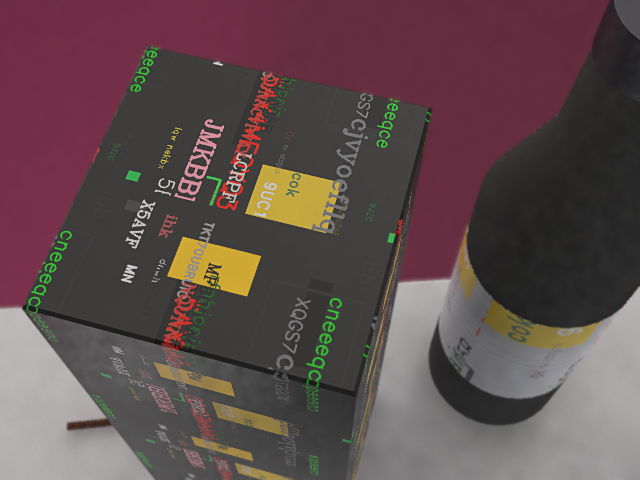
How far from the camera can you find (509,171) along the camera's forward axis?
0.839ft

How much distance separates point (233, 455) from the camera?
240 millimetres

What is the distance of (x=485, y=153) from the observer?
1.45 m

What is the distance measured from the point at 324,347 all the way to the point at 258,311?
0.02 m

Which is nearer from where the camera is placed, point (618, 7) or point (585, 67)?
point (618, 7)

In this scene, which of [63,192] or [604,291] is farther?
[63,192]

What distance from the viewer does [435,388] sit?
386 mm

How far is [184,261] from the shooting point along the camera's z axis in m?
0.18

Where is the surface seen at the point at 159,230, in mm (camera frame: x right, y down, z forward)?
(-34, -2, 181)

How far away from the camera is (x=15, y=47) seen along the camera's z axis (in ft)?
5.11

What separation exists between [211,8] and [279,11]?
13.0 cm

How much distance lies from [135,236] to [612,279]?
14.6 cm

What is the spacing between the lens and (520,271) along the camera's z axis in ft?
0.84

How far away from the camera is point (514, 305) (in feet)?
0.90

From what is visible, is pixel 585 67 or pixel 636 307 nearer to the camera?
pixel 585 67

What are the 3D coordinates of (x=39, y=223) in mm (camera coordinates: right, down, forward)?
(-460, -27, 1382)

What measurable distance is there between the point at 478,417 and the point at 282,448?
0.18 m
